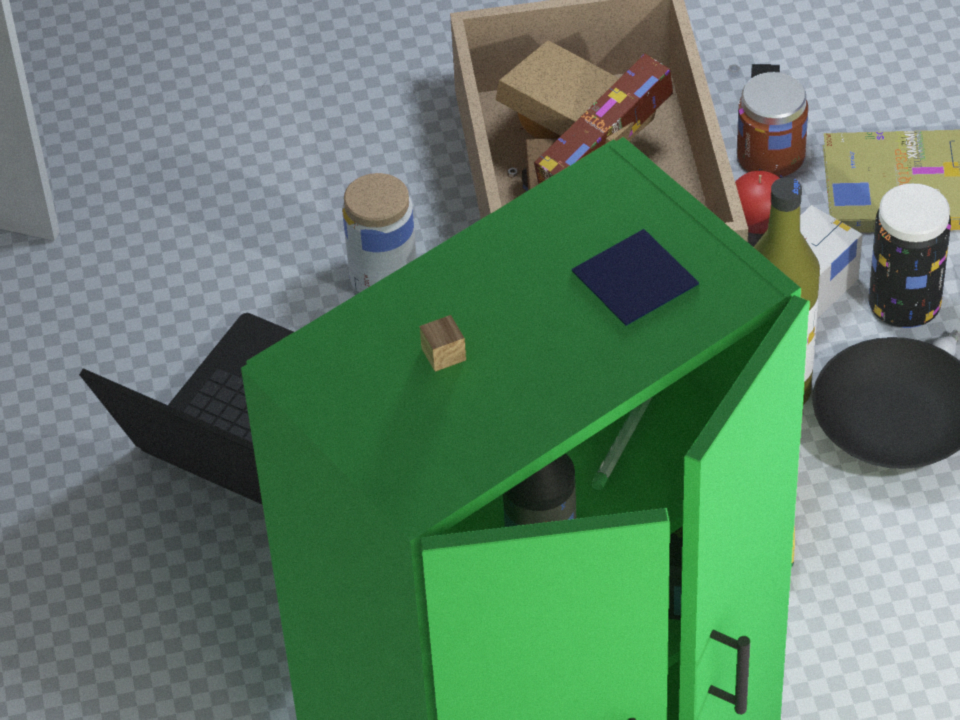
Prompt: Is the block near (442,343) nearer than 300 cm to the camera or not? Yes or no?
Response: yes

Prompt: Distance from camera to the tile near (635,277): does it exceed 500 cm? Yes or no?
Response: no

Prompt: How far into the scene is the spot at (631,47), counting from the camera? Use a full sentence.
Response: The camera depth at the spot at (631,47) is 336 cm.

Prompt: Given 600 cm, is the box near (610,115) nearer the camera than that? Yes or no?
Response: yes

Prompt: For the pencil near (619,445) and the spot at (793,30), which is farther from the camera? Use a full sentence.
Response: Between the spot at (793,30) and the pencil near (619,445), the one that lies farther from the camera is the spot at (793,30).

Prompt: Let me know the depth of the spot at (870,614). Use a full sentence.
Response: The photo places the spot at (870,614) at a depth of 290 cm.

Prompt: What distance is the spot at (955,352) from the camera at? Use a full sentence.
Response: The camera is separated from the spot at (955,352) by 311 cm.

